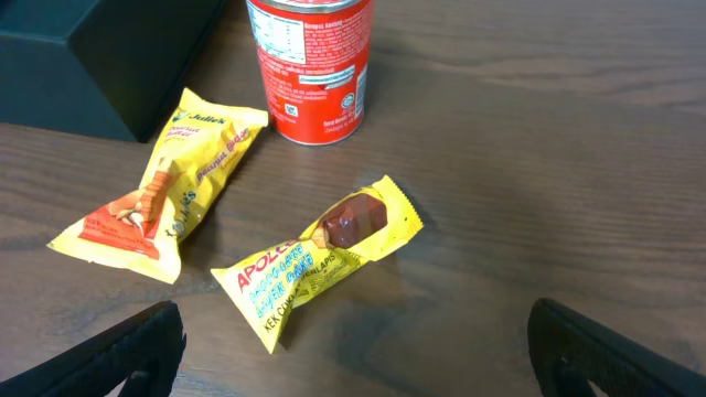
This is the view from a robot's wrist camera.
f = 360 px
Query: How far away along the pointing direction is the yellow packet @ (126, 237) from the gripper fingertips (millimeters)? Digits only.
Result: 78
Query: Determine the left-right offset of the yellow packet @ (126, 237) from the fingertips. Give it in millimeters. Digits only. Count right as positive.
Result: -110
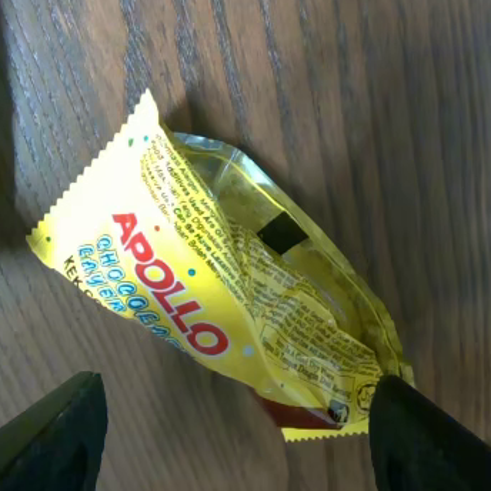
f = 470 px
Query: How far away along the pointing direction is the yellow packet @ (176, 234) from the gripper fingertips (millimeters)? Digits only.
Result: 14
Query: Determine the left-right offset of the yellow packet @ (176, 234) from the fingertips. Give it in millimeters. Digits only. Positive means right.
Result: -11
